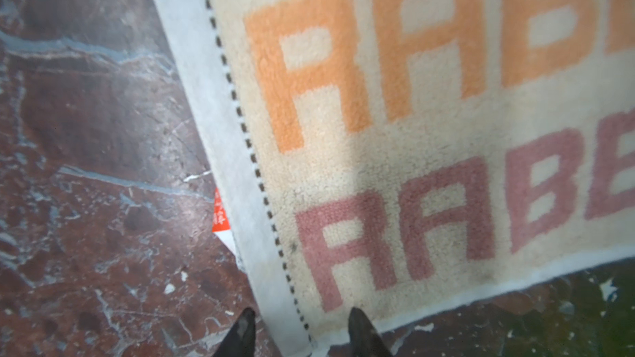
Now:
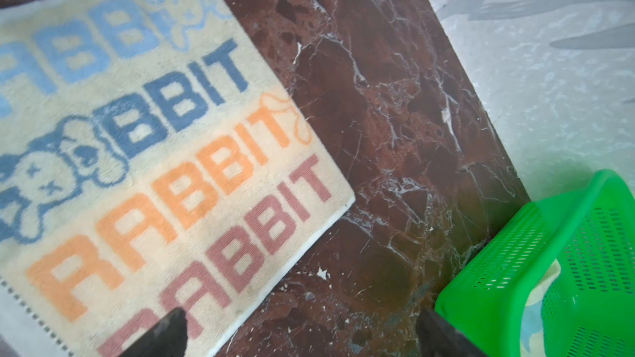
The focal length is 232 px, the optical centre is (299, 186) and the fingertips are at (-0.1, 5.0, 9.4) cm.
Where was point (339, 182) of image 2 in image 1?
out of view
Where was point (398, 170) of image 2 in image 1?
out of view
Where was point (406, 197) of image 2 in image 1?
out of view
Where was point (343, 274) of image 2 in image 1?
[632, 309]
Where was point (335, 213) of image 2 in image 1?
out of view
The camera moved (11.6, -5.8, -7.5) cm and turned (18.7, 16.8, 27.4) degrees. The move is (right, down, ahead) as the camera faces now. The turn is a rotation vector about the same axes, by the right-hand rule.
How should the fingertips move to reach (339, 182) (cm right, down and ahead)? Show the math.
Same point in image 1: out of view, so can't triangulate
Depth ≈ 24.4 cm
Right of the camera = (x - centre x) * depth / focal length = (339 - 299) * 24.4 / 232 = 4.2 cm
Down from the camera = (y - centre y) * depth / focal length = (182 - 186) * 24.4 / 232 = -0.4 cm
Offset = (right, down, depth) - fingertips = (4.2, -0.4, 24.4) - (-0.1, 5.0, 9.4) = (4.3, -5.4, 15.0) cm
Between the fingers? no
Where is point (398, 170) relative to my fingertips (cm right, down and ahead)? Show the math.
Same point in image 1: out of view, so can't triangulate
Depth ≈ 29.2 cm
Right of the camera ≈ 12.6 cm
Down from the camera ≈ -1.9 cm
Offset = (right, down, depth) - fingertips = (12.6, -1.9, 29.2) - (-0.1, 5.0, 9.4) = (12.7, -6.9, 19.8) cm
Between the fingers? no
